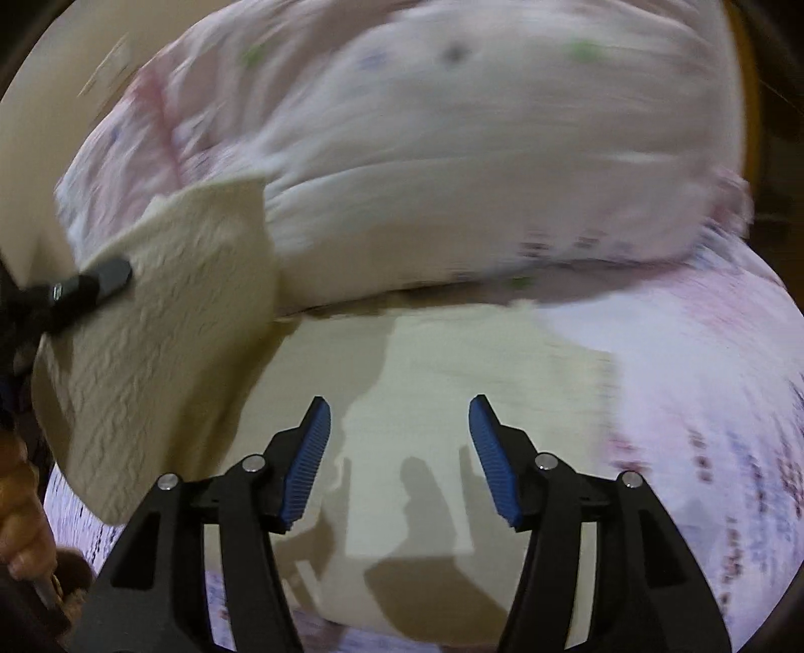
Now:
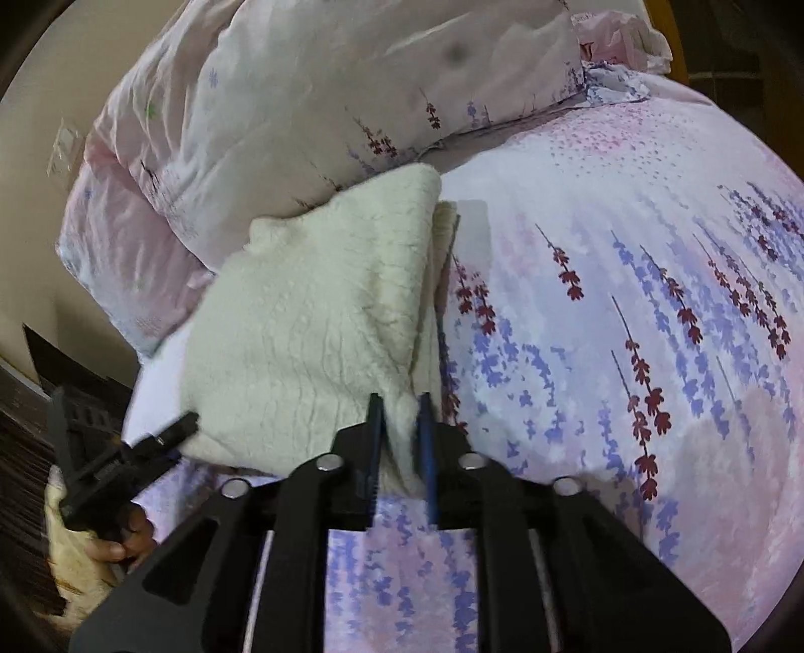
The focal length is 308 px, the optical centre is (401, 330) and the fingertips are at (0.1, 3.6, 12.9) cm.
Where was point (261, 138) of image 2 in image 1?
[412, 176]
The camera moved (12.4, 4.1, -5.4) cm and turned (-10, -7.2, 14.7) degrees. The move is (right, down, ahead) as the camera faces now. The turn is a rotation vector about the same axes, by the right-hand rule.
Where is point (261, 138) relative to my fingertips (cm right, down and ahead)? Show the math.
Same point in image 1: (412, 176)
Lens distortion: too large to triangulate
Depth ~ 21.5 cm
Right of the camera ~ -12.6 cm
Down from the camera ~ -17.2 cm
From the fingertips = (right, down, depth) - fingertips = (-12.6, -17.2, 21.5) - (0.1, 3.6, 12.9) = (-12.7, -20.8, 8.6) cm
Would the fingertips close on that exact spot? no
